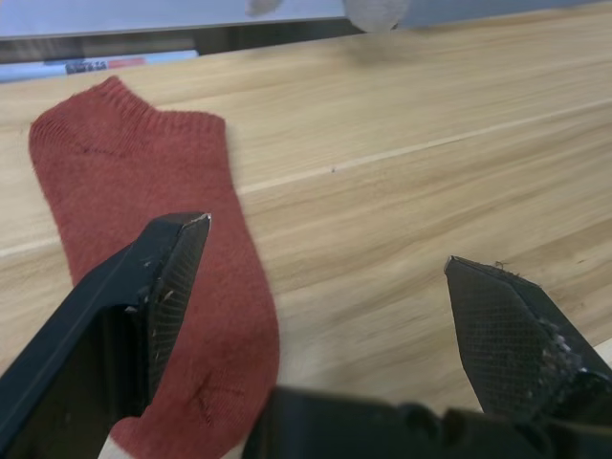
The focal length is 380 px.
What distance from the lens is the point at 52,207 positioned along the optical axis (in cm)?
18.1

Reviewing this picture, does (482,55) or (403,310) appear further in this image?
(482,55)

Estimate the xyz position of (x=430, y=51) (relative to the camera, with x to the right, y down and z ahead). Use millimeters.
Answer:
(98, -137, 288)

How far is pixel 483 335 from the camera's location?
88mm

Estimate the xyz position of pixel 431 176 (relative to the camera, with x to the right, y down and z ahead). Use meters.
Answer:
(0.079, -0.033, 0.232)

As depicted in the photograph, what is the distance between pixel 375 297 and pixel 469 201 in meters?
0.087

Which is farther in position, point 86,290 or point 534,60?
point 534,60

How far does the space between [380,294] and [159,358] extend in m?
0.141

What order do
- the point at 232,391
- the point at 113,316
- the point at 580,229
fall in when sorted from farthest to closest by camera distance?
the point at 580,229 → the point at 232,391 → the point at 113,316

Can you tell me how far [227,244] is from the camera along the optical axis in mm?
188

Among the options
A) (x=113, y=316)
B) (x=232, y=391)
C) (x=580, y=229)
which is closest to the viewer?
(x=113, y=316)

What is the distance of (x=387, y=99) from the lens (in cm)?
26.1

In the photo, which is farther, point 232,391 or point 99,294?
point 232,391

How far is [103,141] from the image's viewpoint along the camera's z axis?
198mm

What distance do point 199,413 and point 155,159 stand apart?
129 mm

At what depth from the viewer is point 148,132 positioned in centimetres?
20.6

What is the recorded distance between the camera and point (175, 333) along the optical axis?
0.080 m

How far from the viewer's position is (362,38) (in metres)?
0.292

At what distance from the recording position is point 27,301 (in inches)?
6.56

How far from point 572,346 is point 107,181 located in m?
0.196

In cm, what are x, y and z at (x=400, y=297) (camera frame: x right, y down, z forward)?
(5.0, 3.6, 19.5)

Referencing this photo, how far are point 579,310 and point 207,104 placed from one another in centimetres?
24.8

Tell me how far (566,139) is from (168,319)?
0.916ft
